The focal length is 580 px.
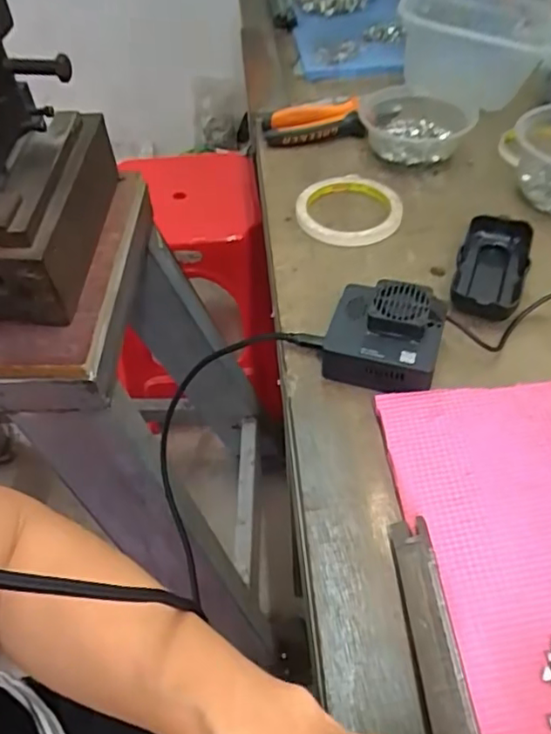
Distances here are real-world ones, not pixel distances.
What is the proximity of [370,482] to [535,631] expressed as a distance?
0.120 m

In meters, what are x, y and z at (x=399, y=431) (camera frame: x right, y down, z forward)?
(0.080, 0.042, 0.376)

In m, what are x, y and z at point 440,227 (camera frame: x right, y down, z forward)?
(0.150, -0.127, 0.528)

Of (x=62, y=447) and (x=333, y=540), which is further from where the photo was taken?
(x=62, y=447)

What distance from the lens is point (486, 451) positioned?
364mm

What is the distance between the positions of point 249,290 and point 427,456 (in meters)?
0.671

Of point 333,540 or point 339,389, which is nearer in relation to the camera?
point 333,540

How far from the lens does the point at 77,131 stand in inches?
22.73

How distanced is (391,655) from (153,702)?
0.402ft

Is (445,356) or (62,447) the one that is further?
(62,447)

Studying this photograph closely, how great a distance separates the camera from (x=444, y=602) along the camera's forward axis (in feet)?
0.976

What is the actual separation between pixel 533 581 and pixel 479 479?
0.210 ft

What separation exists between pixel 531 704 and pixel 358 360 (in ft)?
0.706

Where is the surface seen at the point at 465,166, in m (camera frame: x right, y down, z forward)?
(0.190, -0.199, 0.578)

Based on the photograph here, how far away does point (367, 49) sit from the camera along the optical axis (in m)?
0.753

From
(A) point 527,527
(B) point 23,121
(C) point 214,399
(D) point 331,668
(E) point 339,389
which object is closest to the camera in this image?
(D) point 331,668

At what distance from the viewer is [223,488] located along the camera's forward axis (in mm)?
1184

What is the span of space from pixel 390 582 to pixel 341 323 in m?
0.180

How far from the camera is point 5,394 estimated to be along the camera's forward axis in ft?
1.712

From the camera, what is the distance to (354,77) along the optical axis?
2.376 feet

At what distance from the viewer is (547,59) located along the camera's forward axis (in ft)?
2.020

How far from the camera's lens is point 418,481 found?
0.353 metres

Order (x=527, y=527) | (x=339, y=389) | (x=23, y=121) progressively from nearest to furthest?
(x=527, y=527), (x=339, y=389), (x=23, y=121)
